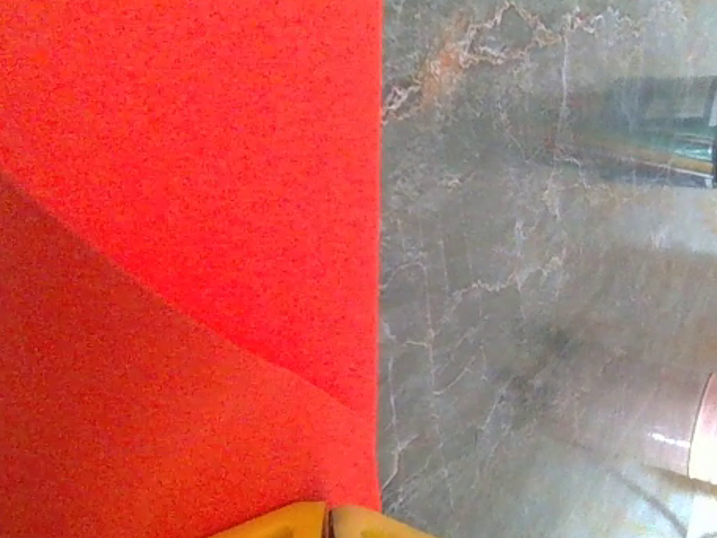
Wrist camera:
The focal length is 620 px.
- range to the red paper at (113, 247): 65 millimeters
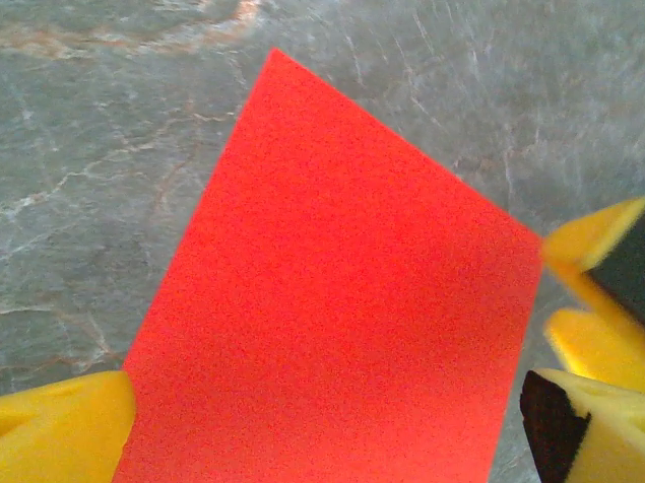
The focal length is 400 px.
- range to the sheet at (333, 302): 172 millimeters
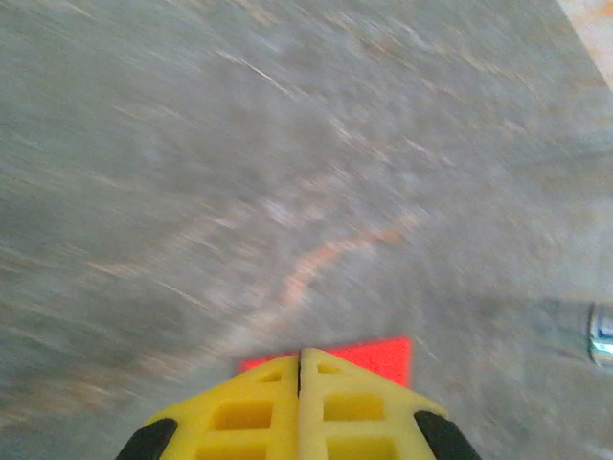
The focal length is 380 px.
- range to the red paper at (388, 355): 176 millimeters
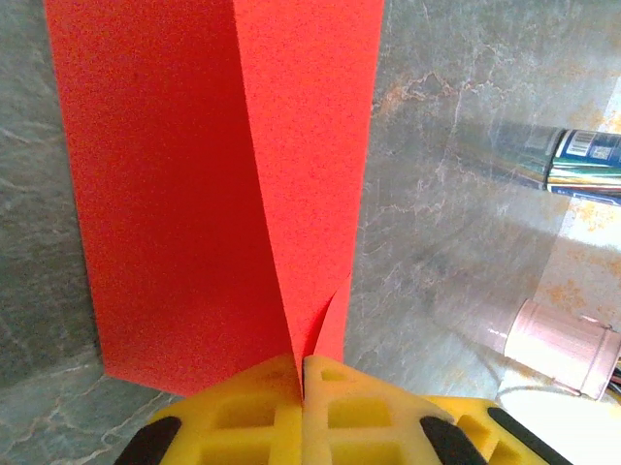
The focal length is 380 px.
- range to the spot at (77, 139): 70 millimeters
